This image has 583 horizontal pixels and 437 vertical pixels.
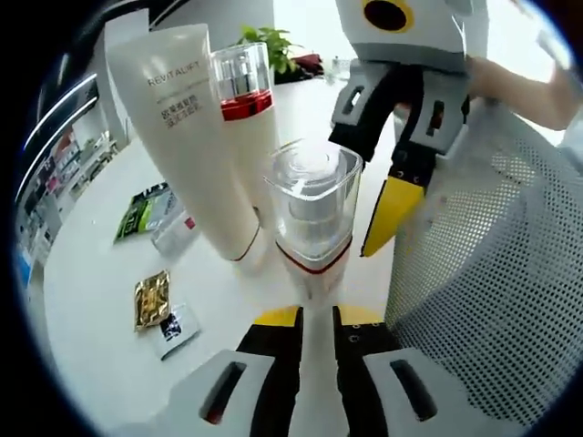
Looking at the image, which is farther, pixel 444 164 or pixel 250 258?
pixel 250 258

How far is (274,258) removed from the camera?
174mm

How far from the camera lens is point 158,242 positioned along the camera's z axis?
160mm

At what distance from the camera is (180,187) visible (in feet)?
0.255

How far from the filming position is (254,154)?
116mm

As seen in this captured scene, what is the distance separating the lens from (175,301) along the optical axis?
0.142 m

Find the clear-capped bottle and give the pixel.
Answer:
(310, 218)

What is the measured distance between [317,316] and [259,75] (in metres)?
0.179

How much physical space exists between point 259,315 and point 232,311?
0.95 inches

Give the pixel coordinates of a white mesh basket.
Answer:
(492, 273)

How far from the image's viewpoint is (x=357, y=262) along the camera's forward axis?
167 mm

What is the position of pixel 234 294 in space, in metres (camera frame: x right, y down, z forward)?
(-0.066, 0.062, 0.151)

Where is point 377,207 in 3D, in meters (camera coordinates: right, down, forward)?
(0.034, -0.008, 0.094)

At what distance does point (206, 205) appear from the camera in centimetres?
9.3

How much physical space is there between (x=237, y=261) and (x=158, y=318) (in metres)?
0.112

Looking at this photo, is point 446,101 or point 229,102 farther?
point 229,102

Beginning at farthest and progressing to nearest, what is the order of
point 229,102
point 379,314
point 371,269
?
1. point 371,269
2. point 379,314
3. point 229,102

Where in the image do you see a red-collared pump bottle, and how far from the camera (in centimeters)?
(244, 109), 9.6 centimeters

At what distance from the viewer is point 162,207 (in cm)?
22.8

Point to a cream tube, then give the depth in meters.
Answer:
[196, 137], 0.073 meters
